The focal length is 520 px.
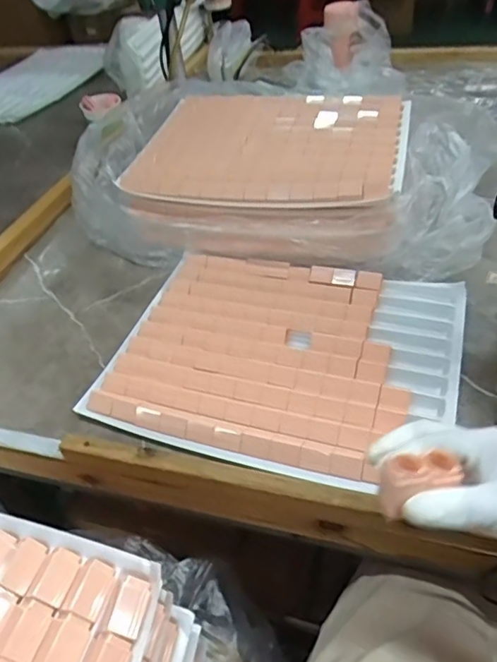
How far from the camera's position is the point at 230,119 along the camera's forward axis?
0.831 meters

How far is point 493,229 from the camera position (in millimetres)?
672

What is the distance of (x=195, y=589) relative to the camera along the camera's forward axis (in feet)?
2.040

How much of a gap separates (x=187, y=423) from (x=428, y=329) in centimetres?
30.7

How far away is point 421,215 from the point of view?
0.693 m

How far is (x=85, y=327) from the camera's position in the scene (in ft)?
2.297

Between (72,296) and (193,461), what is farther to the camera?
(72,296)

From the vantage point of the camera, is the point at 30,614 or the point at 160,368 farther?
the point at 160,368

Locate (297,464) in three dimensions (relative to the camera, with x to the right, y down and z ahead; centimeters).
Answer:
(4.8, 12.9, 50.4)

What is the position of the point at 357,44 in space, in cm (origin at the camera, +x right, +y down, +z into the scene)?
(23.1, -60.5, 109.6)

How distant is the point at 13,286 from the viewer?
0.749 metres

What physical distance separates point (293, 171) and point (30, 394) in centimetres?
42.6

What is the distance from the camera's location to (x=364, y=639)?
0.484 m

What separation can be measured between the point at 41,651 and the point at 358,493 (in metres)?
0.279

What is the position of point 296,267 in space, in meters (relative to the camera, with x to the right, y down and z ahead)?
(0.065, -0.086, 0.699)

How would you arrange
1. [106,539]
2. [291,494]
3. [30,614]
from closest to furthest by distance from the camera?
[30,614] < [291,494] < [106,539]

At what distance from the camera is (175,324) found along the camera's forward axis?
0.655m

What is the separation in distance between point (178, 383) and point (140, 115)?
1.632ft

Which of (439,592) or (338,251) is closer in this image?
(439,592)

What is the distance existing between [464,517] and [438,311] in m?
0.372

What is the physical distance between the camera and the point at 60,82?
4.123 feet

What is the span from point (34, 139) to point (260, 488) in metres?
0.941

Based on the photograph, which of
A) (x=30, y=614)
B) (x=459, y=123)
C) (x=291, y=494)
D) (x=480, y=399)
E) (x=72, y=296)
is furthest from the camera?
(x=459, y=123)
